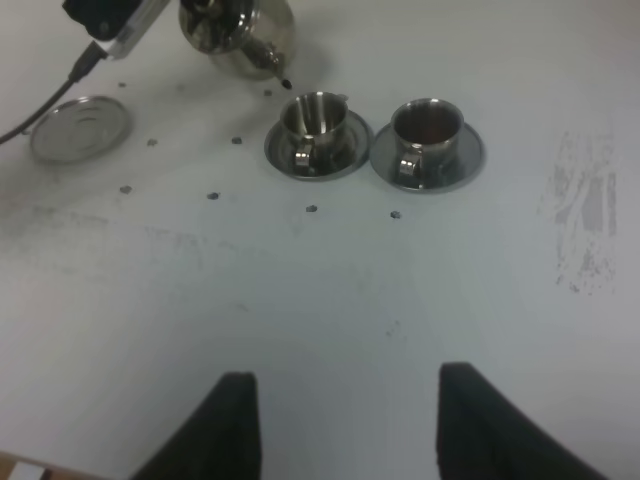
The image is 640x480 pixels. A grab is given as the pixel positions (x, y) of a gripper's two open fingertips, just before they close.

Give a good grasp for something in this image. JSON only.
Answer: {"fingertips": [[369, 152], [476, 152]]}

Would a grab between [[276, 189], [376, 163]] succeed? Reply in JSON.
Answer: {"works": false, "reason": "misses"}

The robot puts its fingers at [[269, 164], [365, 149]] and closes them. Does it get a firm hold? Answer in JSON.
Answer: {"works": true}

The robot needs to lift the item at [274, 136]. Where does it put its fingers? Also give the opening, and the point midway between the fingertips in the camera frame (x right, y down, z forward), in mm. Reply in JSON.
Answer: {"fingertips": [[267, 154], [364, 132]], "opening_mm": 87, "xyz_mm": [-5, -85, 531]}

